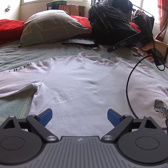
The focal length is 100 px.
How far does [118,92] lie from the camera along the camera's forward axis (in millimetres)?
244

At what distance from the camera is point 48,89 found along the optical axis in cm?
21.9

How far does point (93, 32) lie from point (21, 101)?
1.899ft

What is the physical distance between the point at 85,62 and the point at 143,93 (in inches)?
8.98

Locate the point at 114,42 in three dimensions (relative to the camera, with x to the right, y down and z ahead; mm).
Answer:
(206, -275, 576)

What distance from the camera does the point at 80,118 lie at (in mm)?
173

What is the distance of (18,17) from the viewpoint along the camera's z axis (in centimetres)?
153.5

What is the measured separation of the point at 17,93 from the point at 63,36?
17.91 inches

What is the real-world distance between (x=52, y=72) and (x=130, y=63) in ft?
1.144

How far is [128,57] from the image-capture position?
1.539ft

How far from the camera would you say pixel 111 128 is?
16.5 cm

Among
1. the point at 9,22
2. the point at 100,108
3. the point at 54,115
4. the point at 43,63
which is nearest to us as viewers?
the point at 54,115

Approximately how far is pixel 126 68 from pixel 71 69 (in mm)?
217

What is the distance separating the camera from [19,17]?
1528mm

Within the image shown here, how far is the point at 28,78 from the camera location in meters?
0.240

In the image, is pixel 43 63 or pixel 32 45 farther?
pixel 32 45

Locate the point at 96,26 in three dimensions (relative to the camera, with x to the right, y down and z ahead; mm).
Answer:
(82, -363, 525)

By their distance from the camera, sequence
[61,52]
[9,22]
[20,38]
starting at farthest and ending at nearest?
1. [9,22]
2. [20,38]
3. [61,52]

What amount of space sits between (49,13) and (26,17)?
191.1cm

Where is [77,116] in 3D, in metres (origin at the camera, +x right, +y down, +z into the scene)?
(-0.011, 0.062, 0.176)

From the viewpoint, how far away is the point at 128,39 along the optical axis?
25.3 cm

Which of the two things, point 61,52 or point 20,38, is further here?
point 20,38

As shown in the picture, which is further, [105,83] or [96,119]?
[105,83]
